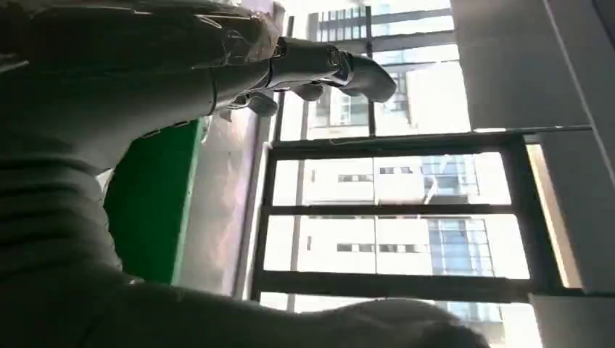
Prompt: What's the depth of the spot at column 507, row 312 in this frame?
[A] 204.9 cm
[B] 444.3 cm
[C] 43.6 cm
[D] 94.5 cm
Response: [A]

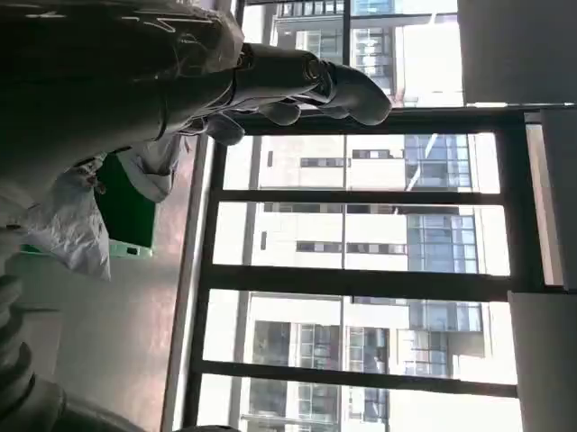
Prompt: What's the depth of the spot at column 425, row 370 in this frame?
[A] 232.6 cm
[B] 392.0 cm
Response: [A]

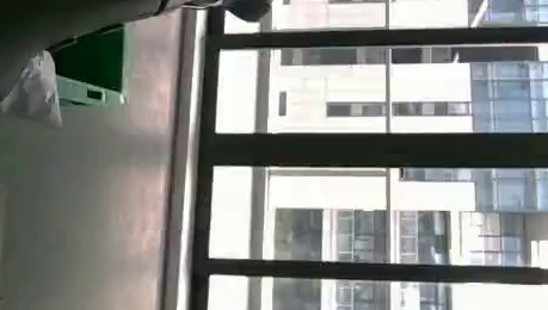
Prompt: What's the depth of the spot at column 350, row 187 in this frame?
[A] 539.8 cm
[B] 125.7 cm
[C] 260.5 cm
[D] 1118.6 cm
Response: [C]

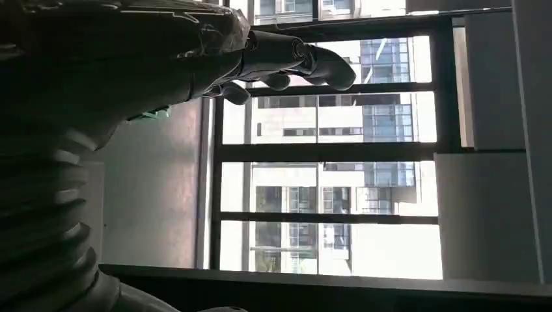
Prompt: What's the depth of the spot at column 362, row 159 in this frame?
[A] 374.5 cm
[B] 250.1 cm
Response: [B]

